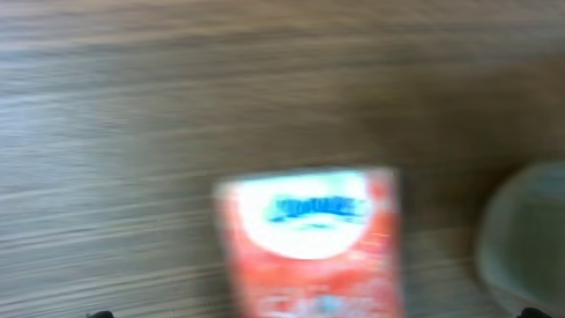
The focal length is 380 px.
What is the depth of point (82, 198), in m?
0.128
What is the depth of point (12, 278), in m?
0.127
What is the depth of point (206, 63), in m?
0.129
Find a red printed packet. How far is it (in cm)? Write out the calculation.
Location: (309, 221)
Edge pixels: (237, 294), (397, 267)
Size in pixels = sqrt((397 - 237)^2 + (294 - 267)^2) = 162 px
True size: about 5.1 cm
Depth = focal length * true size / size in pixels = 380 * 5.1 / 162 = 12.0 cm
